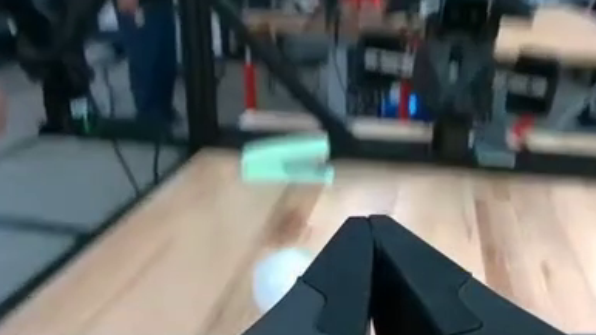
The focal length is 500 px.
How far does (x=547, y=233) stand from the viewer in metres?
0.52

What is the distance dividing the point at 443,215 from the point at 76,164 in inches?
19.74

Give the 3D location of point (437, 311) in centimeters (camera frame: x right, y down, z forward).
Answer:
(1.8, 1.9, 6.5)

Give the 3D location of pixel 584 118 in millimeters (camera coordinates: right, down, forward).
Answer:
(1740, -300, 2919)

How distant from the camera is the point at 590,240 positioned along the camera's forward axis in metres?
0.50

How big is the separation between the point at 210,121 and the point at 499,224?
41.5 centimetres

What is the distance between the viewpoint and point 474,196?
595mm

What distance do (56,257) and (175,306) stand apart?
0.15m

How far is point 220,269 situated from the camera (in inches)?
18.73

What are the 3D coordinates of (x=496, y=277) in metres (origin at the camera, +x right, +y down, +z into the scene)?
(0.182, 0.100, 0.451)

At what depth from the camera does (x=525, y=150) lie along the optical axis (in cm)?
68.9

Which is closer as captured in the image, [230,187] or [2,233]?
[2,233]

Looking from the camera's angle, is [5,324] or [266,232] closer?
[5,324]

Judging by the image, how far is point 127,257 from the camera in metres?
0.50

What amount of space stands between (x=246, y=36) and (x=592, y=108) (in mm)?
2912

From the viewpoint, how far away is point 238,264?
480mm

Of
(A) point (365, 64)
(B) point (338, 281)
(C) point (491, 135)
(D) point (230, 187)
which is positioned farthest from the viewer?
(C) point (491, 135)

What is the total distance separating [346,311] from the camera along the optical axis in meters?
0.07

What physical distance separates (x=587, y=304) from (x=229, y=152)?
0.50 m

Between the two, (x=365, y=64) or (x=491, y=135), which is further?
(x=491, y=135)

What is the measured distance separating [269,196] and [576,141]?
1.603 feet

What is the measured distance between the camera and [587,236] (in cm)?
50.9

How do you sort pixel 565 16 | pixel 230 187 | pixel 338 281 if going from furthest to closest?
pixel 565 16
pixel 230 187
pixel 338 281
